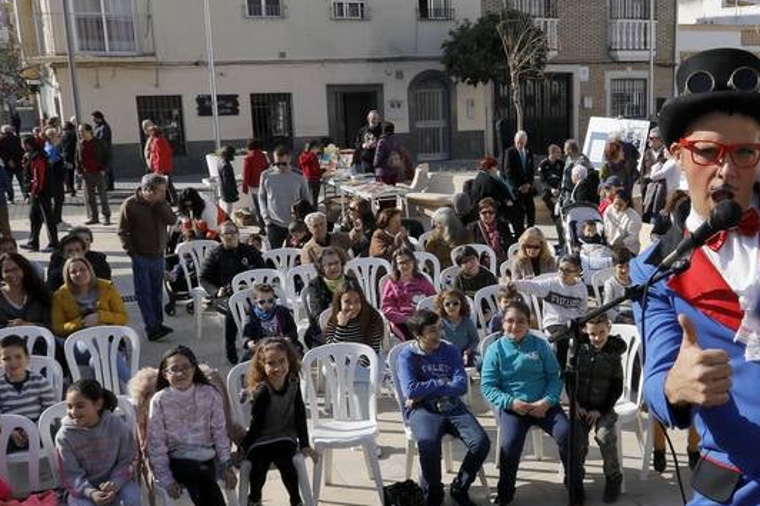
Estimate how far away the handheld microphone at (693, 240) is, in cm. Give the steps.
Opposite edges: (657, 270), (738, 205)
Actual size across the view ~ 19.9 cm
Size in the image = sqrt((738 - 657)**2 + (270 - 205)**2) = 104 px
Focal length ~ 1000 px
Distance from the camera = focal length * actual size / size in the image = 1000 * 19.9 / 104 = 191.3 cm
